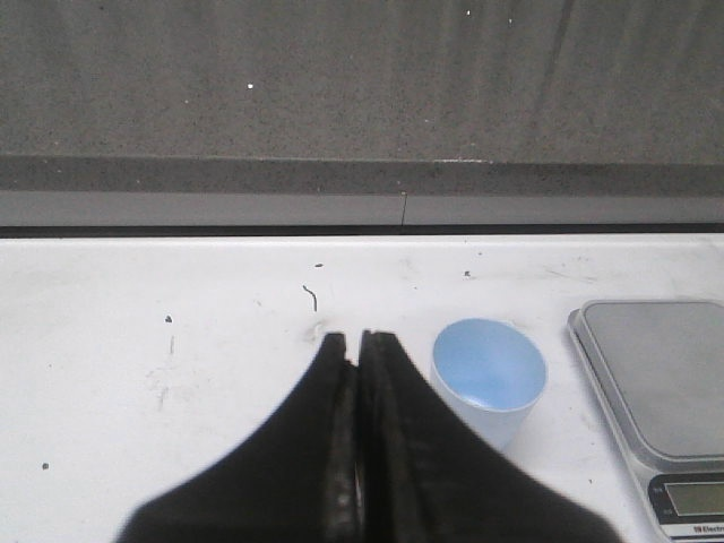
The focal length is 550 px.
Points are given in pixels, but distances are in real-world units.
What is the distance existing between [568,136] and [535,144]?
43mm

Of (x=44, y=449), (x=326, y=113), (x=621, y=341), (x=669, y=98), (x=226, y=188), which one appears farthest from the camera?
(x=669, y=98)

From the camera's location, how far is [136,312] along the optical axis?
48.9 centimetres

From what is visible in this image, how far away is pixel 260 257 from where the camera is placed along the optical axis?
1.810 ft

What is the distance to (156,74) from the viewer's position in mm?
641

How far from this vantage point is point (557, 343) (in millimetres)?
486

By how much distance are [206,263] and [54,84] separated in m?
0.273

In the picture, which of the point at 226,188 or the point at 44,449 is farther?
the point at 226,188

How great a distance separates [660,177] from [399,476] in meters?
0.573

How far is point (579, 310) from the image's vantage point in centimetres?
46.7

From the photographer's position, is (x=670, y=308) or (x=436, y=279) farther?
(x=436, y=279)

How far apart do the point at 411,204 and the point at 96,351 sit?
31.7 cm

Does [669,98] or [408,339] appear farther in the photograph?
[669,98]

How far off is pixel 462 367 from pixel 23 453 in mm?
315

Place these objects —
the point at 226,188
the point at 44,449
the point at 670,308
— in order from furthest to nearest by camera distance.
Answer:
1. the point at 226,188
2. the point at 670,308
3. the point at 44,449

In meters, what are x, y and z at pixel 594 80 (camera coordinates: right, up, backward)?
(0.283, 0.202, -0.683)

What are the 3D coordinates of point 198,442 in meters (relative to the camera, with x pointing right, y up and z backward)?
(-0.117, -0.140, -0.398)

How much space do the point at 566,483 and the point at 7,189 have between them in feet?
1.770

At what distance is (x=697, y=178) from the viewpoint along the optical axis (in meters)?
0.559

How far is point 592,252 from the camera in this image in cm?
58.1

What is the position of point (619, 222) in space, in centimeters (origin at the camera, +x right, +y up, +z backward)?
(27.9, 2.6, -60.8)

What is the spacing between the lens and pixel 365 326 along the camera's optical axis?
0.490 m

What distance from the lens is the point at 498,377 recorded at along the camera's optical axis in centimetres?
40.9
